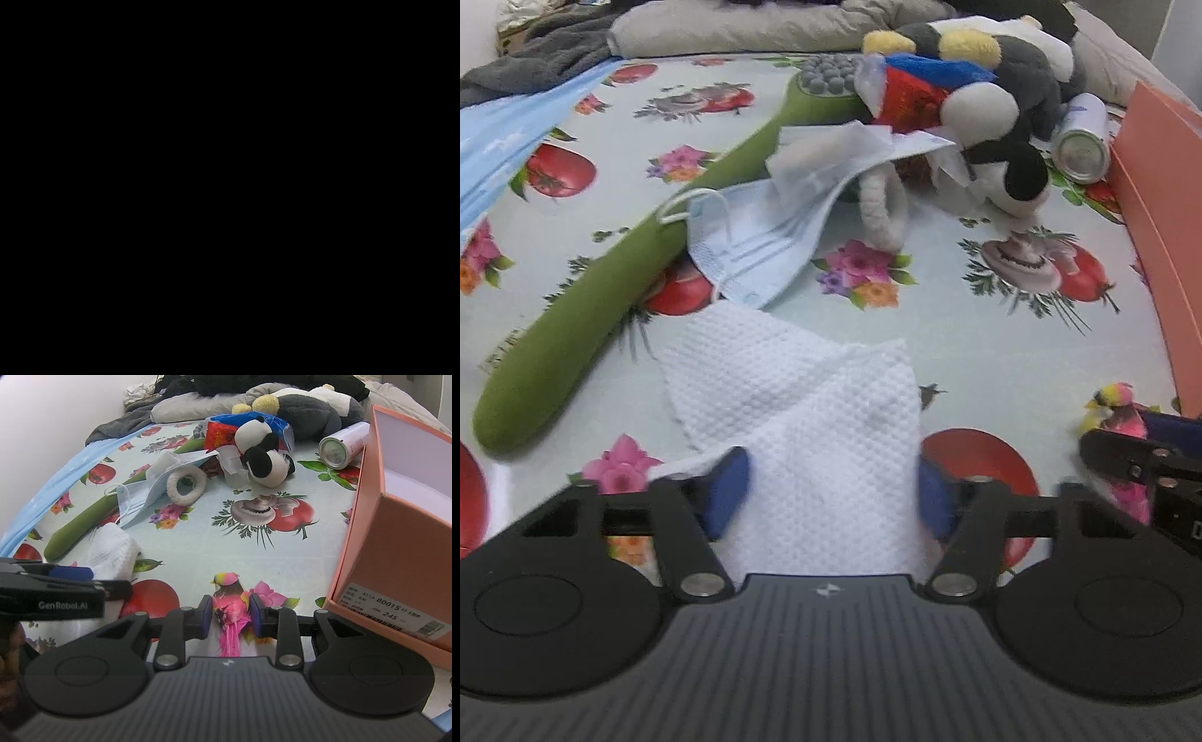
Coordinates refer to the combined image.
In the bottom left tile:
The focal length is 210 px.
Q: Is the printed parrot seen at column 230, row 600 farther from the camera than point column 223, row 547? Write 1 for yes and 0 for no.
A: 0
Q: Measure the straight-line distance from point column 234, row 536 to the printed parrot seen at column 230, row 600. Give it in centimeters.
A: ~10.6 cm.
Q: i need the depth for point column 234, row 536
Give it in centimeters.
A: ~23.3 cm.
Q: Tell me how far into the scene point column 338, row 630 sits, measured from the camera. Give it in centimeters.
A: ~7.6 cm.
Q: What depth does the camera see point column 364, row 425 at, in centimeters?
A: ~32.7 cm.
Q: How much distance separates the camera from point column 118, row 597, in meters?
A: ~0.167 m.
